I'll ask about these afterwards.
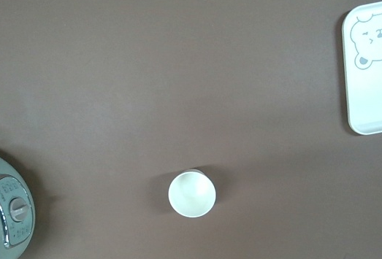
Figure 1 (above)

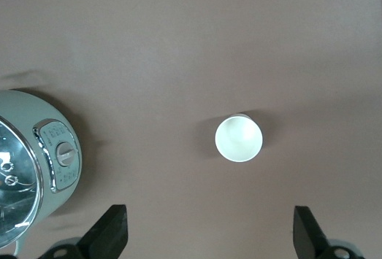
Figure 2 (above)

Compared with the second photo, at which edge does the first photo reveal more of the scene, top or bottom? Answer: Top
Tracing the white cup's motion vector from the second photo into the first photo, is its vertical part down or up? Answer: Down
